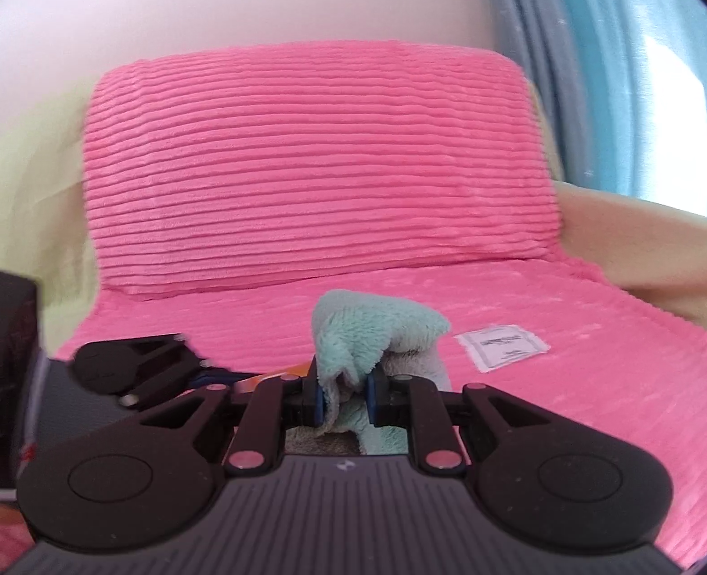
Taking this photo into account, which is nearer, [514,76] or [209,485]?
[209,485]

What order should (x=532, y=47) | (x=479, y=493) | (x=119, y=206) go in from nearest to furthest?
(x=479, y=493), (x=119, y=206), (x=532, y=47)

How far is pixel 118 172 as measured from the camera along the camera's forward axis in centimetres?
46.5

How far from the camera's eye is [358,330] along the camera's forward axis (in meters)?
0.115

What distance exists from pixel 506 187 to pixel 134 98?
0.682 metres

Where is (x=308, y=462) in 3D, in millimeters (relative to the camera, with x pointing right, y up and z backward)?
(-9, -35, -60)

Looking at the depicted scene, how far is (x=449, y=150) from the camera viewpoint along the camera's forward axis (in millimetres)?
509

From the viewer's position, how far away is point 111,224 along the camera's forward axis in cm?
47.4

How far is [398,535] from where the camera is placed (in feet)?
0.136

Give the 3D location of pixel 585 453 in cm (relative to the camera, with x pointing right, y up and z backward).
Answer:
(4.9, -3.5, -5.2)

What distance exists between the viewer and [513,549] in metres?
0.035

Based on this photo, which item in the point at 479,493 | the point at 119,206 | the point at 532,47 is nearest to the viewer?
the point at 479,493

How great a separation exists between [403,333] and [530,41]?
97.8cm

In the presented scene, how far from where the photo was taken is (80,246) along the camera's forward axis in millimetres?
548

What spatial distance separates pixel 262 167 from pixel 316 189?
94 mm

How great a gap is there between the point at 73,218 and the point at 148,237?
0.865 feet

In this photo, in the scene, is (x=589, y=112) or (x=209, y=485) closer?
(x=209, y=485)

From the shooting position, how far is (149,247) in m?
0.498

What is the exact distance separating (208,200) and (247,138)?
0.391ft

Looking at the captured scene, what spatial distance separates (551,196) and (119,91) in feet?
2.703

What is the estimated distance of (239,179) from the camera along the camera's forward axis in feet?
1.642

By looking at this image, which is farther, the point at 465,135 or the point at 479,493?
the point at 465,135

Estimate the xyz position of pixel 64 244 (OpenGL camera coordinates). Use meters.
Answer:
(-0.630, 0.098, -0.531)
